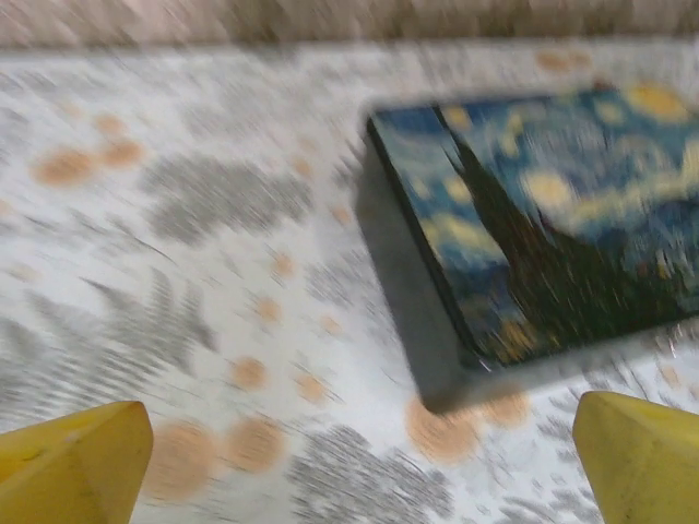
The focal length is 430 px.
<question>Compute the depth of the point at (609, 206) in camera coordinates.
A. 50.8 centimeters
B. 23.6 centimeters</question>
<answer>B</answer>
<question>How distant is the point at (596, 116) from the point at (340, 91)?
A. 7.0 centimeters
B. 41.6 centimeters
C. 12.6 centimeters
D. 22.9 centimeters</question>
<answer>D</answer>
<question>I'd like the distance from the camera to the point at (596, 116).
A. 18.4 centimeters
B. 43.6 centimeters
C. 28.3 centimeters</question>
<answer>C</answer>
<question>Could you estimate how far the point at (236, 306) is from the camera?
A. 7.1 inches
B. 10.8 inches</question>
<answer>B</answer>
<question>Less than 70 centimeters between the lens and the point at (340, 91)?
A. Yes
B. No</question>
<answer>A</answer>
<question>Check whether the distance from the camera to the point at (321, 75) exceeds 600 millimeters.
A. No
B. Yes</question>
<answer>A</answer>
